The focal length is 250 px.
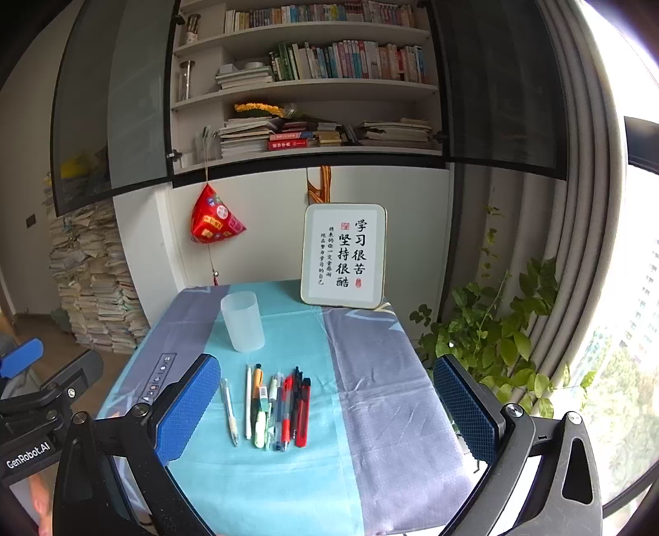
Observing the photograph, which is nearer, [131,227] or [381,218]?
[381,218]

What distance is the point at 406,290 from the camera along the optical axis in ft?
3.331

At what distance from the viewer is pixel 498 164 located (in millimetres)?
538

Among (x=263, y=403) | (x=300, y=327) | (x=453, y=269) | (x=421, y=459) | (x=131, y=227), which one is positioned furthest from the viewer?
(x=453, y=269)

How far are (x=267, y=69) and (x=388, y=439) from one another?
105.8cm

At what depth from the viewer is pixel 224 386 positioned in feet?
1.213

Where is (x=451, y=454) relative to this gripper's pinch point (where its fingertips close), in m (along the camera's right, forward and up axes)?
(0.159, 0.114, -0.186)

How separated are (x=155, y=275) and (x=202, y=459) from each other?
2.725ft

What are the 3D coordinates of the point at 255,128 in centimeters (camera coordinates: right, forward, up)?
(-26.0, 76.7, 55.1)

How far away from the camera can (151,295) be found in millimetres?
880

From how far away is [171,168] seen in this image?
0.741 meters

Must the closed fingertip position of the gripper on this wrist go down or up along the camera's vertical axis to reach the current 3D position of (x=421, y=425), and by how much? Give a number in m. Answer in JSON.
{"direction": "down", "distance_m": 0.162}

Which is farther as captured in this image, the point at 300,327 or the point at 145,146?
the point at 145,146

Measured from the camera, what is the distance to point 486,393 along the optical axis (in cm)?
7.2

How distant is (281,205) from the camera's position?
32.74 inches

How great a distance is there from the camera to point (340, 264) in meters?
0.582

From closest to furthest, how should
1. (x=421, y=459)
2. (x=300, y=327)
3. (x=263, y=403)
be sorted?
1. (x=421, y=459)
2. (x=263, y=403)
3. (x=300, y=327)

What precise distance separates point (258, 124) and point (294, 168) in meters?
0.234

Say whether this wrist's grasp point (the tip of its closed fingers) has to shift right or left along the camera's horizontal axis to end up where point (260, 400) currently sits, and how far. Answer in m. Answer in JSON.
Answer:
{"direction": "left", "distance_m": 0.096}

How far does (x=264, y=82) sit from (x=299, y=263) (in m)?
0.693

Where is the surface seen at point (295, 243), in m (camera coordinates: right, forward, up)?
(-0.115, 0.896, 0.137)

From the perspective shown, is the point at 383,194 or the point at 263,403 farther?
the point at 383,194

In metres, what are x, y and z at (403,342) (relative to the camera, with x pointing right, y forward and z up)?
(0.146, 0.463, -0.115)

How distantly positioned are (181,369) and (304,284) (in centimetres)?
33.8

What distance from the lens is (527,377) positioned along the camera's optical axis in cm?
46.2

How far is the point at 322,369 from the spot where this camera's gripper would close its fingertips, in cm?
30.7

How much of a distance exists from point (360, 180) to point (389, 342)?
576mm
